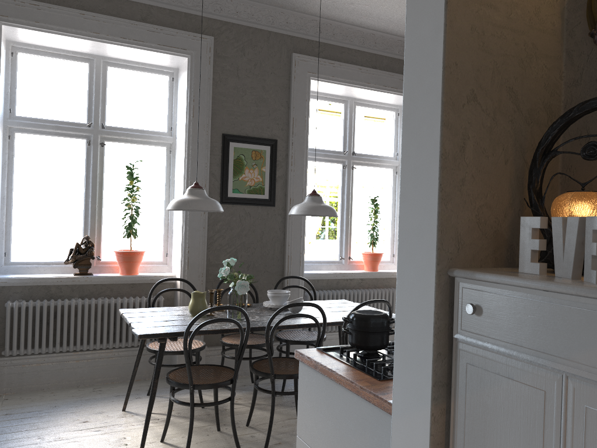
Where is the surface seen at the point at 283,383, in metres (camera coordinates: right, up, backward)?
(-0.30, -1.29, -4.18)

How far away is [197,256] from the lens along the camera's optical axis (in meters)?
4.42

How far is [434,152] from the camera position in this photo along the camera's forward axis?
1.37 m

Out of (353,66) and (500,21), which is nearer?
(500,21)

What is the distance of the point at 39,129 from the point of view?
13.8 ft

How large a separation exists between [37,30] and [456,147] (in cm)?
373

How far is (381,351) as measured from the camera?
7.32 ft

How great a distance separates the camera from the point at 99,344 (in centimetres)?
421

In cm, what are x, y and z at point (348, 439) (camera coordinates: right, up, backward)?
(10, -76, -182)

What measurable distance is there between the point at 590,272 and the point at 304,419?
4.62 feet

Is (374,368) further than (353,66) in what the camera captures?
No

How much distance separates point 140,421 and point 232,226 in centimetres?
176

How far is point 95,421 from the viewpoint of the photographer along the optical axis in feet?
11.5

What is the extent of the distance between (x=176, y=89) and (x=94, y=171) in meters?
1.04

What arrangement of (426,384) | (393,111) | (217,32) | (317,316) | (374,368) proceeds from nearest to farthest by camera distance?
(426,384) < (374,368) < (317,316) < (217,32) < (393,111)

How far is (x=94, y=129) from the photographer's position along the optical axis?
440 cm

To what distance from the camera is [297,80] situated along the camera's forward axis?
4.82 meters

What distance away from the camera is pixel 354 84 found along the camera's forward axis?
5.12 m

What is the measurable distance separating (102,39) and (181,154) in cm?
107

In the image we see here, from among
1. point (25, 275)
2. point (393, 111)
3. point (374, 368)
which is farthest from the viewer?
point (393, 111)

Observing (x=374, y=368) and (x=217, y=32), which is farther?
(x=217, y=32)

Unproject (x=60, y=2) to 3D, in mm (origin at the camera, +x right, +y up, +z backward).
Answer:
(-1984, 1690, -3934)

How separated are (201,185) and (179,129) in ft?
1.93
